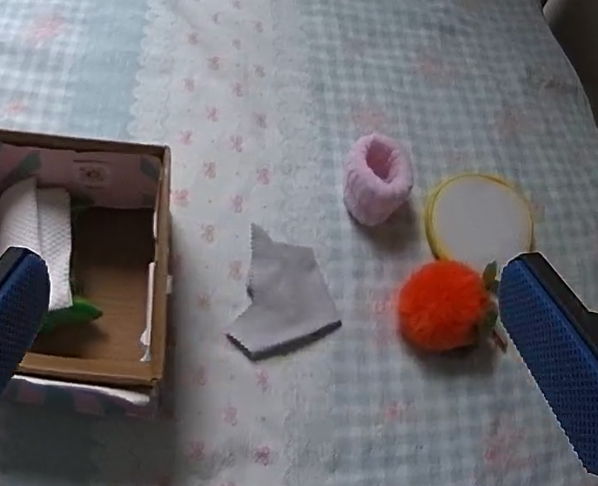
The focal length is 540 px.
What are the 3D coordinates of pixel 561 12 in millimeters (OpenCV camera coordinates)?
(496, -396, 841)

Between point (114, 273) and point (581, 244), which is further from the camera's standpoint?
point (581, 244)

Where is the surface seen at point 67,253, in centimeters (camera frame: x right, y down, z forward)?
(-16.9, 1.4, 37.3)

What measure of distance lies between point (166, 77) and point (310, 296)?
0.26 metres

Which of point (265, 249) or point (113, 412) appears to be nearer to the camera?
point (113, 412)

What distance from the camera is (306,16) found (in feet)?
1.86

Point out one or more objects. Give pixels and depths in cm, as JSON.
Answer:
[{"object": "orange fluffy pom-pom", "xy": [446, 306], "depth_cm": 40.4}, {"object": "bed", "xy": [276, 484], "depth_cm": 37.8}, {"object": "cardboard box", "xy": [119, 266], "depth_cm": 41.9}, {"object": "pink fuzzy cuff", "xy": [376, 188], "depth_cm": 43.8}, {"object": "white cloth", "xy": [32, 223], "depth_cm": 36.5}]

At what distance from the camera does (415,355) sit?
1.435 ft

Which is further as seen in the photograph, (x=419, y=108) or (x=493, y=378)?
(x=419, y=108)

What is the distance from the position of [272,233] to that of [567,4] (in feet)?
2.45

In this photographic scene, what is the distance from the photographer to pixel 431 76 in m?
0.56

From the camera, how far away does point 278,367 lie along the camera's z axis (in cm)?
41.7

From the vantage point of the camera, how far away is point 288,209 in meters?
0.47

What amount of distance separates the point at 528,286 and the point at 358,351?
33.5cm

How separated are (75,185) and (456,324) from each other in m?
0.31

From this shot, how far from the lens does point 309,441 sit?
39.6cm

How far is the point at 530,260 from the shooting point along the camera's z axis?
11.2 centimetres

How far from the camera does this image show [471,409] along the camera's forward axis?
421mm
